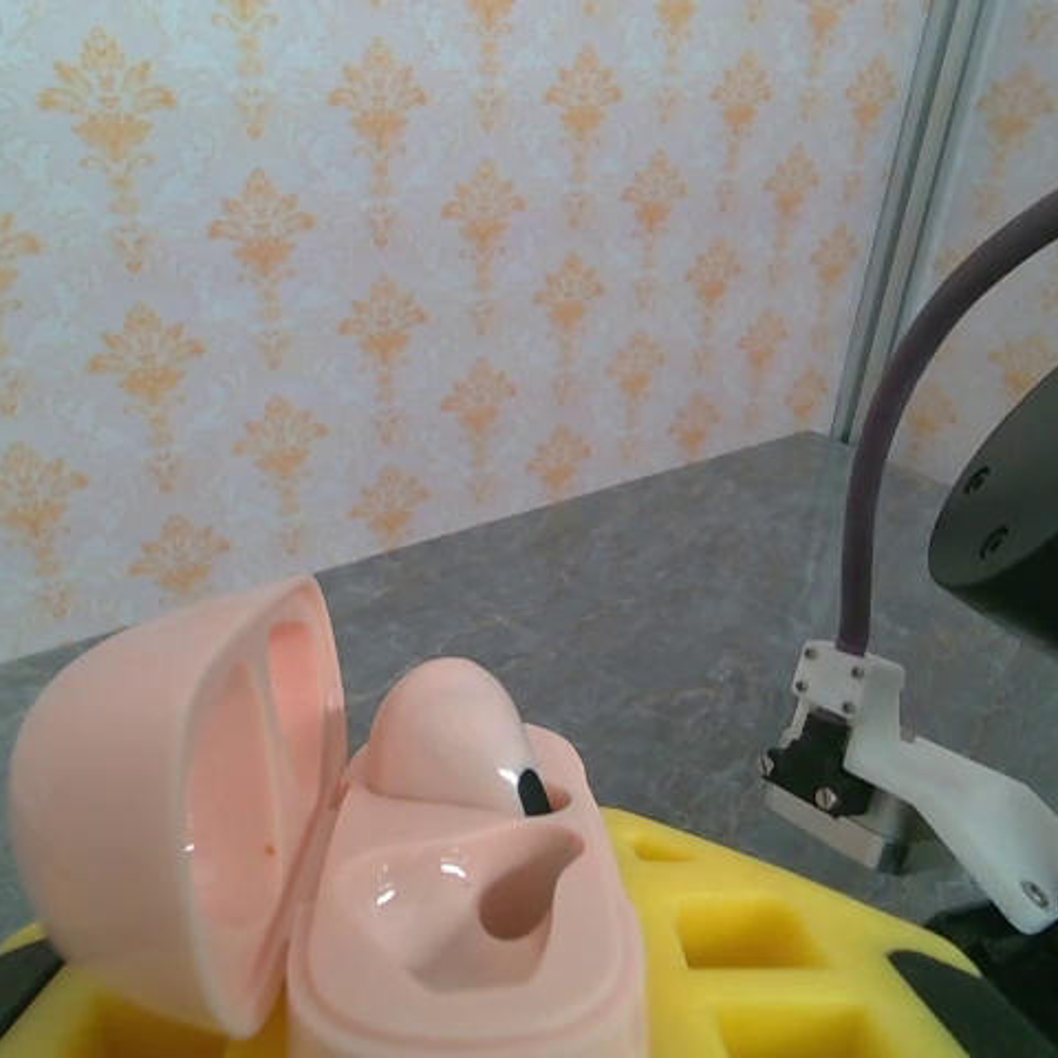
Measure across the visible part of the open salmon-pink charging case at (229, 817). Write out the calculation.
Physical size: about 4.2 cm
Edges: (12, 817), (600, 817)
Size in pixels = 600 - 12 = 588 px
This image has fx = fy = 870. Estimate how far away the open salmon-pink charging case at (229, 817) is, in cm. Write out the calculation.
Distance = focal length * physical size / size in pixels = 870 * 4.2 / 588 = 6.2 cm
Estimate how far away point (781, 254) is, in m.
0.70
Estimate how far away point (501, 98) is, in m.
0.51
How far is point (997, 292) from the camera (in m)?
0.70
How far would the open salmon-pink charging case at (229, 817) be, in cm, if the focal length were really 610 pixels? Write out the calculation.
Distance = focal length * physical size / size in pixels = 610 * 4.2 / 588 = 4.4 cm
